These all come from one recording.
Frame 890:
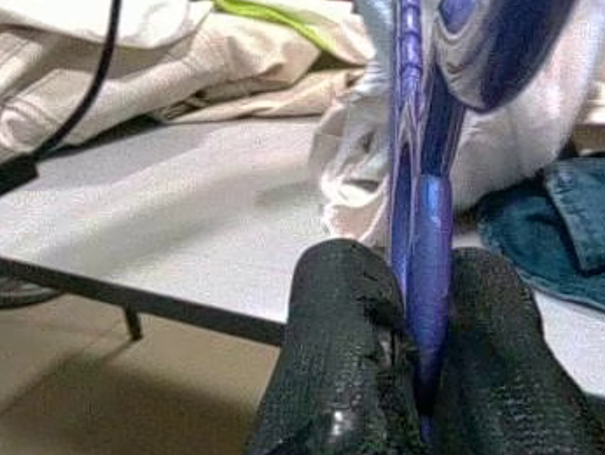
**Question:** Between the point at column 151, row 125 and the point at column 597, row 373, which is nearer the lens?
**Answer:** the point at column 597, row 373

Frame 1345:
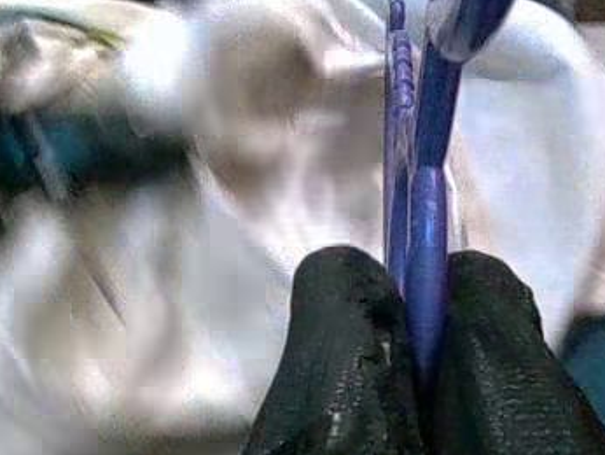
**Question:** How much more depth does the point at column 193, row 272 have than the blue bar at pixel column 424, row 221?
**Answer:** 16.3 cm

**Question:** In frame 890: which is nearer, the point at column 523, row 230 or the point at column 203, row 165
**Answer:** the point at column 523, row 230

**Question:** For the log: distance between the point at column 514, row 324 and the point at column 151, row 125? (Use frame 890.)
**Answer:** 64.3 cm

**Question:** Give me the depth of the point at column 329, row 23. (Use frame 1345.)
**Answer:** 24.7 cm

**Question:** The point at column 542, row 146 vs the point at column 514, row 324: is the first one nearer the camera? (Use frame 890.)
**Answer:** nope

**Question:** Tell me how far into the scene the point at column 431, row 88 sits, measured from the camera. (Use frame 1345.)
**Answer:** 8.1 cm

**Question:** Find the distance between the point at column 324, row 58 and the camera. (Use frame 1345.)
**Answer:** 24.5 cm

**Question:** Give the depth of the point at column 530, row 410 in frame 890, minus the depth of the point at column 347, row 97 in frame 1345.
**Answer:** -18.5 cm

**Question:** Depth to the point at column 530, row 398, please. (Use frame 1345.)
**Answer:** 6.4 cm

